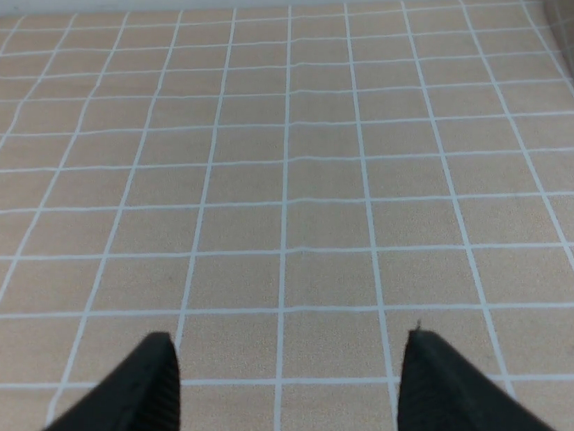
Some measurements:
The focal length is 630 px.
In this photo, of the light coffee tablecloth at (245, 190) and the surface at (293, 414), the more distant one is the light coffee tablecloth at (245, 190).
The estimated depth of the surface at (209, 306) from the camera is 30.5 cm.
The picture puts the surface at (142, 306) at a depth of 30.8 cm.
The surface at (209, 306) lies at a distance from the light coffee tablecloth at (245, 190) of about 8.9 cm.
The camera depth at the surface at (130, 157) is 40.0 cm.
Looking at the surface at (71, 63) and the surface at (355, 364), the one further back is the surface at (71, 63).
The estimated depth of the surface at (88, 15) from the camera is 55.6 cm.
